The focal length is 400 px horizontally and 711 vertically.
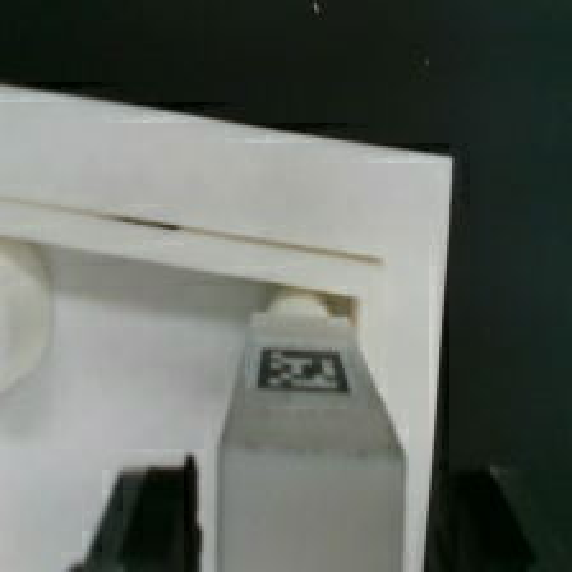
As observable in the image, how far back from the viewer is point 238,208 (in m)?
0.129

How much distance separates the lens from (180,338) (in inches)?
6.29

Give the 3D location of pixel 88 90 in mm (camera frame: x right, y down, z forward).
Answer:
(-77, -41, 155)

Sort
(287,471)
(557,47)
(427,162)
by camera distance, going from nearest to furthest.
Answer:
(287,471) < (427,162) < (557,47)

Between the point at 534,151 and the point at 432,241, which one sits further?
the point at 534,151

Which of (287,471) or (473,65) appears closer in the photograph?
(287,471)

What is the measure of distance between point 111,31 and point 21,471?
106 millimetres

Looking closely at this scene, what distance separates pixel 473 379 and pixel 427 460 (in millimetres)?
40

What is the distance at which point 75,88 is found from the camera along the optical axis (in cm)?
15.5

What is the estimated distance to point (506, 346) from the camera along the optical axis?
0.160 metres

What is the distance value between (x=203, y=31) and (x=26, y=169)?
0.066 meters

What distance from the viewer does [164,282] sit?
158mm

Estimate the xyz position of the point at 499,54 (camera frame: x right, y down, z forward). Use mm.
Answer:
(79, -48, 153)

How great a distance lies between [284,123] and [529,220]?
0.097 meters

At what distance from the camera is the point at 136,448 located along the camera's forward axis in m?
0.163

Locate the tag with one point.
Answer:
[302,371]

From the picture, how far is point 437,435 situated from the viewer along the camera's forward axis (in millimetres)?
163

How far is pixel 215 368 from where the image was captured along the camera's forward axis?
0.161 meters
